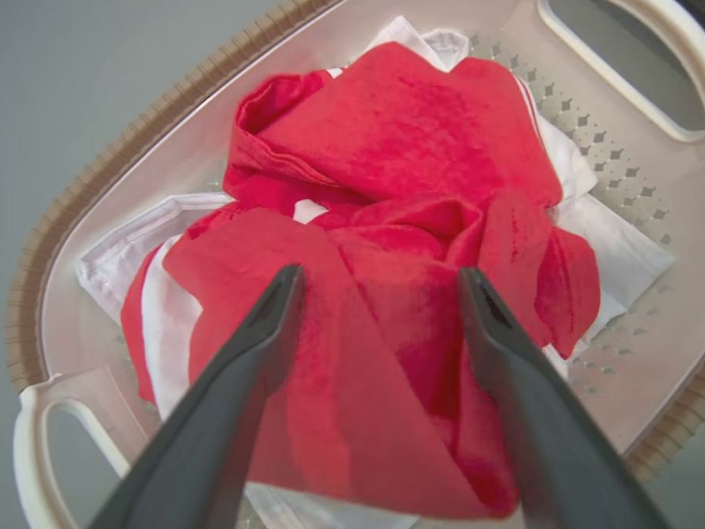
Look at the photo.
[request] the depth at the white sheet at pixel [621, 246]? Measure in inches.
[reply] 8.1 in.
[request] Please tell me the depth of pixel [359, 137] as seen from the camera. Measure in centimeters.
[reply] 16.5 cm or so.
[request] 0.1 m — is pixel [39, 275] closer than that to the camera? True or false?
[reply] false
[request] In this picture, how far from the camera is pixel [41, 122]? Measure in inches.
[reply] It's 13.9 in away.
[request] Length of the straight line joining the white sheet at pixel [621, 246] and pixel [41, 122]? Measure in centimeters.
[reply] 48.0 cm or so.
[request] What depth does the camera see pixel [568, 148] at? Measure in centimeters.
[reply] Depth: 21.4 cm.
